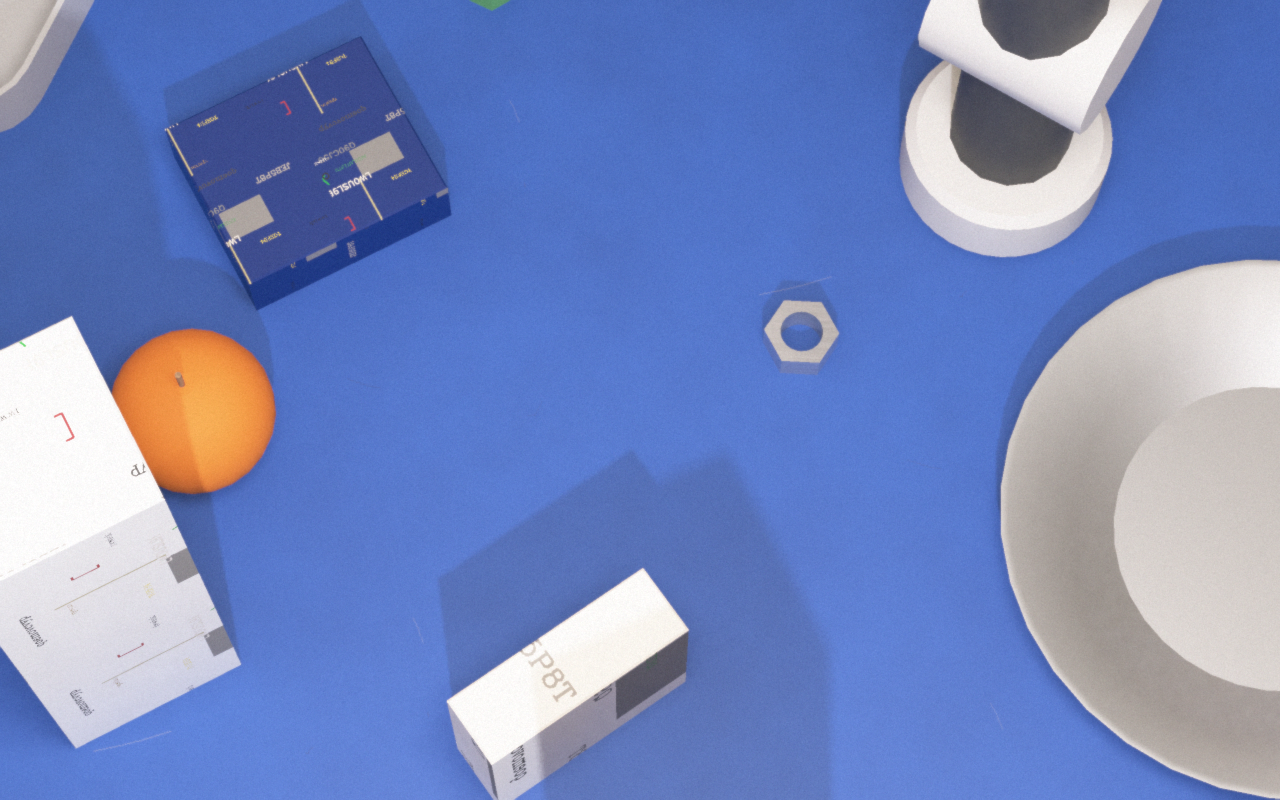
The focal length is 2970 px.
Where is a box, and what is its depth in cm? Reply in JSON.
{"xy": [570, 687], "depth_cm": 105.7}
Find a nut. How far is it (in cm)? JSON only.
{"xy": [806, 317], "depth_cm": 117.6}
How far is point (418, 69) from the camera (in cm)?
122.3
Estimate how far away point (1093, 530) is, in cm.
114.6
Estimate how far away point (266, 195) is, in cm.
117.2
